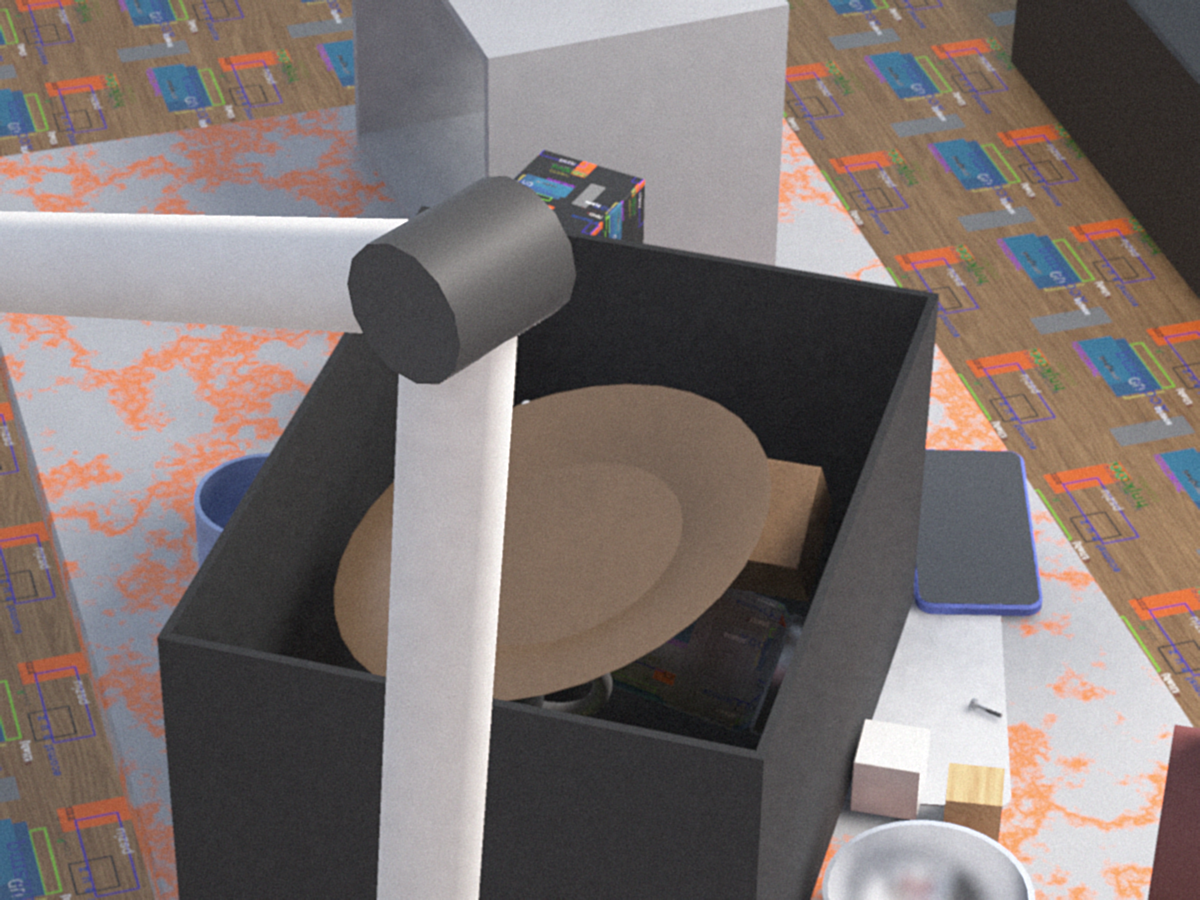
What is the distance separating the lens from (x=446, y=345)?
115.4 centimetres

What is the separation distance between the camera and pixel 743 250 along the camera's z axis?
88.62 inches

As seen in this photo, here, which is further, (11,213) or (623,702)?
(623,702)

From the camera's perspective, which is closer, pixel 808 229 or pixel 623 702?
pixel 623 702

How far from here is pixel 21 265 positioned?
4.378 ft

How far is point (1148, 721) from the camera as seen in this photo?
6.405 ft

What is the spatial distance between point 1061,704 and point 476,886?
26.63 inches

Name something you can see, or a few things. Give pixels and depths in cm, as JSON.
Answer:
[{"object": "plate", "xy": [592, 534], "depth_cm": 179.4}, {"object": "cube", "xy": [890, 769], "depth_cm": 186.3}]

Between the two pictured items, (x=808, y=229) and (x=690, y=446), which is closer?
(x=690, y=446)

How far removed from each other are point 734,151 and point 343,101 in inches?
63.24

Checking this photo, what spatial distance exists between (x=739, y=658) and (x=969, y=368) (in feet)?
5.144

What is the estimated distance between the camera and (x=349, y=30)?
12.723ft

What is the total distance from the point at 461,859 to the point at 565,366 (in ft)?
2.261

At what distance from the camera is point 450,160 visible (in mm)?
2405

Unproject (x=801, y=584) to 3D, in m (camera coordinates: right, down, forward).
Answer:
(0.106, 0.071, 1.817)

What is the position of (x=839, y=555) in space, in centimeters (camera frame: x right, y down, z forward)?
(11.9, 5.2, 171.4)

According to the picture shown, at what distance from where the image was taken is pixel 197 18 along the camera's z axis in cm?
389.5

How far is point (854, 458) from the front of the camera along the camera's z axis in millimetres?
1976
